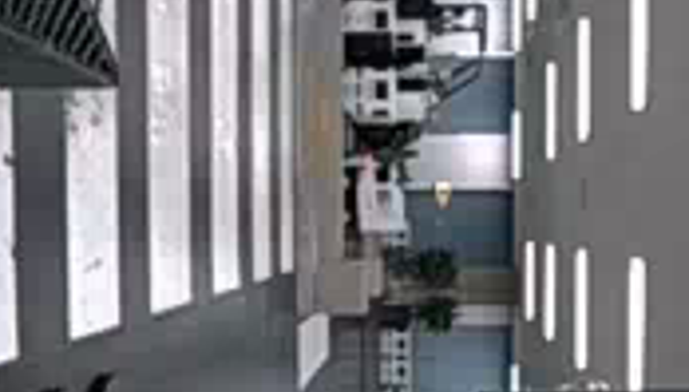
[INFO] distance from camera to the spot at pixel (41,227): 240 centimetres
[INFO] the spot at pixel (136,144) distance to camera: 318 centimetres
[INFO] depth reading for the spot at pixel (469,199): 1235 centimetres
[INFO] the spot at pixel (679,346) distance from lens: 527 centimetres
